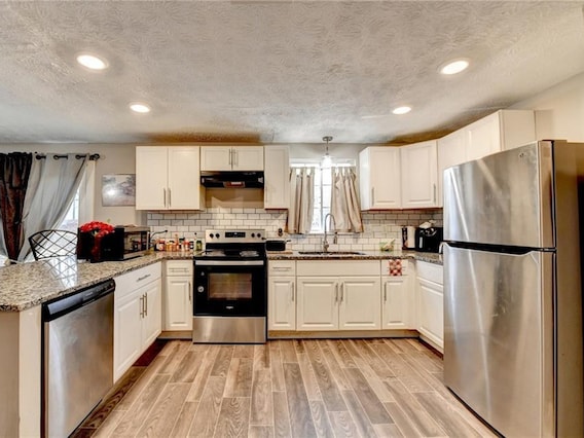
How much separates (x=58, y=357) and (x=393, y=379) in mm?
2163

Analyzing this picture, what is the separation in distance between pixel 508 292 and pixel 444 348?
76cm

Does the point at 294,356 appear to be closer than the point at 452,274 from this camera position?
No

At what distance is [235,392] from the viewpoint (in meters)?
2.01

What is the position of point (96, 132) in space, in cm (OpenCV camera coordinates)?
(-212, -94, 303)

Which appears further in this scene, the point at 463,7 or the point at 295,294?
the point at 295,294

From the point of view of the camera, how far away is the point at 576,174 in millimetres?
1440

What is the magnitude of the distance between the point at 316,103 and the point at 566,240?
5.85 ft

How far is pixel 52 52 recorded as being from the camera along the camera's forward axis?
159 cm

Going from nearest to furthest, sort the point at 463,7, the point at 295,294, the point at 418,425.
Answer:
1. the point at 463,7
2. the point at 418,425
3. the point at 295,294

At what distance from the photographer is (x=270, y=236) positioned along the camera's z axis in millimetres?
3550

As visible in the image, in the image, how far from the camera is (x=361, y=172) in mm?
3565

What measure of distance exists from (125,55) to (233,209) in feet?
6.92

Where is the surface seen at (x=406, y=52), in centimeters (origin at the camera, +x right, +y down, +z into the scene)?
(65, -95, 169)

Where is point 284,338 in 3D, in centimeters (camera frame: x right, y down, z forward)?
(-9, 125, 301)

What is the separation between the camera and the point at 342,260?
3.01 m

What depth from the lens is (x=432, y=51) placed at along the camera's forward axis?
5.55ft

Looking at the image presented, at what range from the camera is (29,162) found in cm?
331

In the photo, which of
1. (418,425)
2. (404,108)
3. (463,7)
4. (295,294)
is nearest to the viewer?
(463,7)

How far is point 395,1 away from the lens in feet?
4.25

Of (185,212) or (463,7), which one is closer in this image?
(463,7)

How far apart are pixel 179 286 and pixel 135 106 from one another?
1735 millimetres

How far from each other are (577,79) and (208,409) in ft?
10.7
